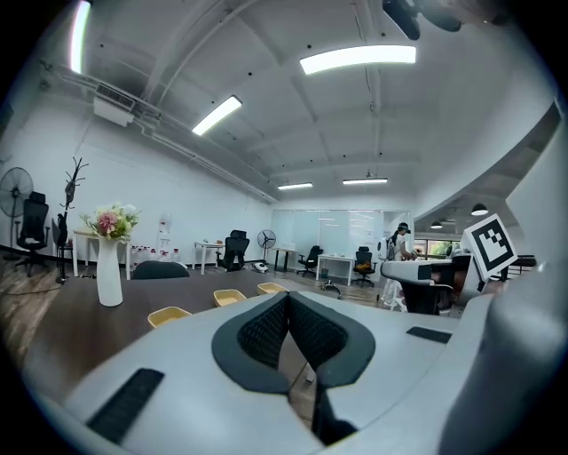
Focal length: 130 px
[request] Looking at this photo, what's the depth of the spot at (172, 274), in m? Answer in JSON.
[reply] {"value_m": 0.768}
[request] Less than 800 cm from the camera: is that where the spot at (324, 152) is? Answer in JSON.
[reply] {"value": true}
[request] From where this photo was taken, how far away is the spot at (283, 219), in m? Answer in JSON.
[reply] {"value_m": 5.474}
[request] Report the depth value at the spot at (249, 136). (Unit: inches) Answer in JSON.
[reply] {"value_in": 123.4}
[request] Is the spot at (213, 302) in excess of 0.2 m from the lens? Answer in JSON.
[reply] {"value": true}
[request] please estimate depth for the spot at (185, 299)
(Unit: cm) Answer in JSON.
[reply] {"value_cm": 43.8}
